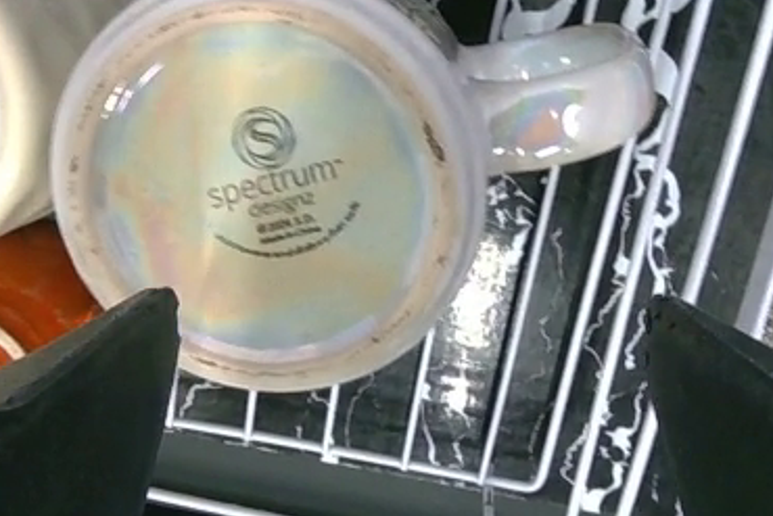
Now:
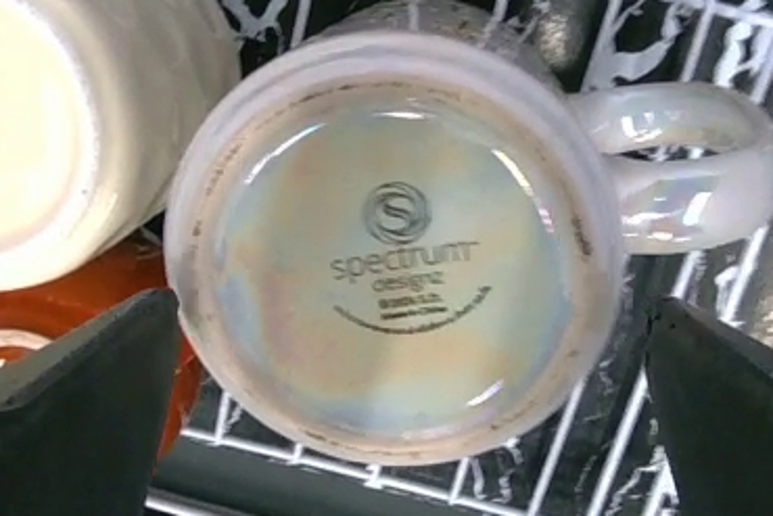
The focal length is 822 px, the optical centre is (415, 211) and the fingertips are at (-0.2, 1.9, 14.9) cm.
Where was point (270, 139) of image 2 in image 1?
[133, 72]
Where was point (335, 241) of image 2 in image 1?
[209, 169]
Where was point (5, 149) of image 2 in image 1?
out of view
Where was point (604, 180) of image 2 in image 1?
[461, 95]
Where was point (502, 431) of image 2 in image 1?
[383, 343]
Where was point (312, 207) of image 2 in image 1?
[183, 137]
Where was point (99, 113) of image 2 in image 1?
out of view
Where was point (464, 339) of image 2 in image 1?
[339, 257]
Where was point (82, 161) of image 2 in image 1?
out of view
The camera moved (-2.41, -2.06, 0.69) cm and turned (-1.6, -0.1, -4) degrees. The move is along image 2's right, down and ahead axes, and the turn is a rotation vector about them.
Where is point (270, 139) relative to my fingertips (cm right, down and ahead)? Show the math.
In image 1: (133, 72)
Lens distortion: small
Corrected for the turn = (133, 72) rotated by (1.6, 0.1, 4) degrees = (144, 29)
Shift in x = 144 - 270 = -126 px
Pixels from centre = 144 - 415 = -271 px
Depth = (focal length * move right - pixels from centre * move ahead) / shift = (822 * (-2.41) - (-271) * 0.69) / (-126) = (-1981.02 - (-186.99)) / (-126) = -1794.03 / (-126) = 14.2 cm
Right of the camera = (x - centre x) * depth / focal length = (270 - 415) * 14.2 / 822 = -2.5 cm
Down from the camera = (y - centre y) * depth / focal length = (139 - 211) * 14.2 / 822 = -1.2 cm
From the fingertips = (right, down, depth) - fingertips = (-2.5, -1.2, 14.2) - (-0.2, 1.9, 14.9) = (-2.3, -3.1, -0.7) cm
Between the fingers? no
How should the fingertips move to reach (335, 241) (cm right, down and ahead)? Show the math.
In image 1: (209, 169)
Lens distortion: small
Corrected for the turn = (209, 169) rotated by (1.6, 0.1, 4) degrees = (214, 132)
Shift in x = 214 - 335 = -121 px
Pixels from centre = 214 - 415 = -201 px
Depth = (focal length * move right - pixels from centre * move ahead) / shift = (822 * (-2.41) - (-201) * 0.69) / (-121) = (-1981.02 - (-138.69)) / (-121) = -1842.33 / (-121) = 15.2 cm
Right of the camera = (x - centre x) * depth / focal length = (335 - 415) * 15.2 / 822 = -1.5 cm
Down from the camera = (y - centre y) * depth / focal length = (241 - 211) * 15.2 / 822 = 0.6 cm
From the fingertips = (right, down, depth) - fingertips = (-1.5, 0.6, 15.2) - (-0.2, 1.9, 14.9) = (-1.3, -1.3, 0.3) cm
Between the fingers? maybe
